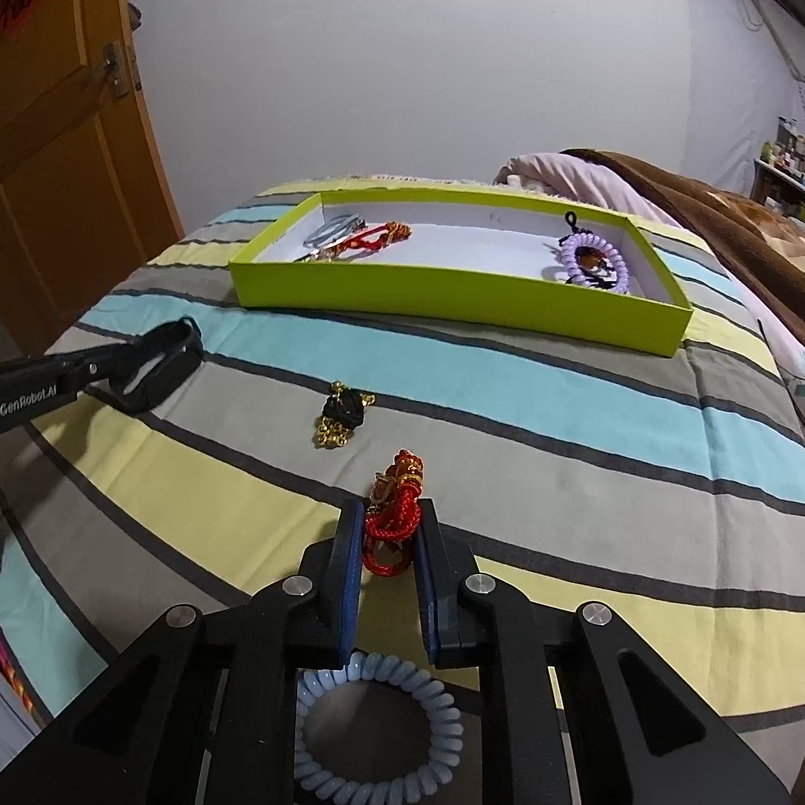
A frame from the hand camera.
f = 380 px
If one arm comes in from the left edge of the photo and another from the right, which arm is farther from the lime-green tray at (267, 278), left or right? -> right
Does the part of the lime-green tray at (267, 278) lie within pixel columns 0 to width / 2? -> yes
